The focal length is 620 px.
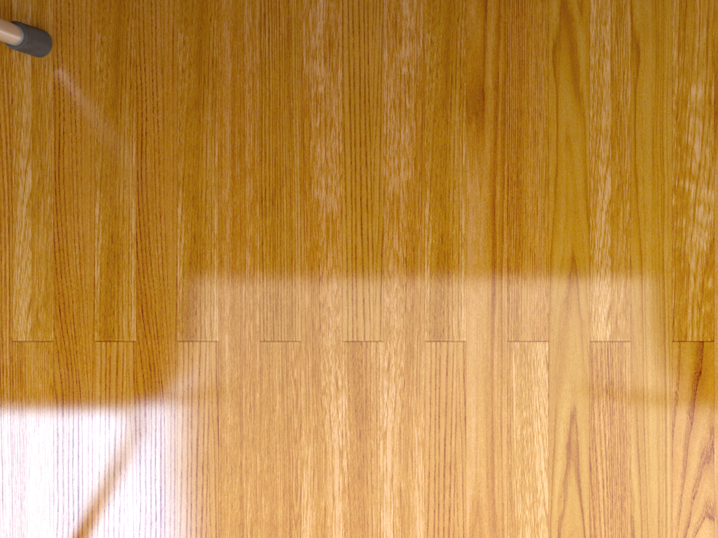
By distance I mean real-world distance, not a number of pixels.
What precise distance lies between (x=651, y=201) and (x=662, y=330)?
0.08 m

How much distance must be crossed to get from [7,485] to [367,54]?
1.16 feet

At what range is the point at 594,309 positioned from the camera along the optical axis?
39 centimetres

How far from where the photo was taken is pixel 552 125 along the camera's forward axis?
392 mm

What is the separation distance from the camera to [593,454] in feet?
1.29

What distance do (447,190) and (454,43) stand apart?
0.31 ft

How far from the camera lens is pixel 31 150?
0.39 metres

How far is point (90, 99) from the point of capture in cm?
39

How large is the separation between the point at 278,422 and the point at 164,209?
0.15m

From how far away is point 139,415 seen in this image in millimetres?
393

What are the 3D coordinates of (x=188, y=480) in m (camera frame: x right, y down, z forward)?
(-0.11, 0.13, 0.39)

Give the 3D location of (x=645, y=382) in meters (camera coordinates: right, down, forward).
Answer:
(0.18, 0.07, 0.39)

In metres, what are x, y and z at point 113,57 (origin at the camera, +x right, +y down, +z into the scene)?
(-0.16, -0.13, 0.39)

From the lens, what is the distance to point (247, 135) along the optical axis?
1.29 feet

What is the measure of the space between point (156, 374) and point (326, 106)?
0.66 feet

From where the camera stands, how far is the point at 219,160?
1.29 feet

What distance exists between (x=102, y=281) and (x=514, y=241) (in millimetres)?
262

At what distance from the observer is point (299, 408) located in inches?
15.4
